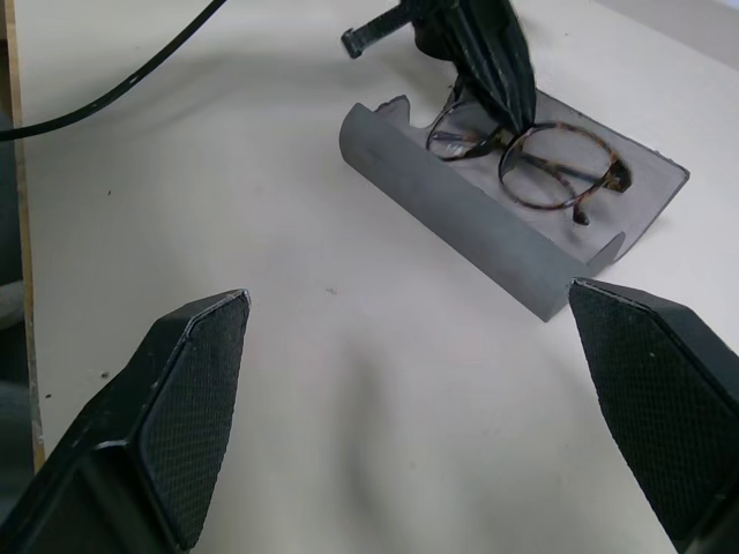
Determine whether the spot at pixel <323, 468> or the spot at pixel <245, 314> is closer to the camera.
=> The spot at pixel <245, 314>.
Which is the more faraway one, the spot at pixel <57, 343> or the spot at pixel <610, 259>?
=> The spot at pixel <610, 259>.
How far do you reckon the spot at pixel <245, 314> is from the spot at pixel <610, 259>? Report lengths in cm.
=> 20.6 cm.
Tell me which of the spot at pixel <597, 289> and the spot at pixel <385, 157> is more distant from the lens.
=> The spot at pixel <385, 157>.
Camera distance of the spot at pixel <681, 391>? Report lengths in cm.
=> 6.6 cm.
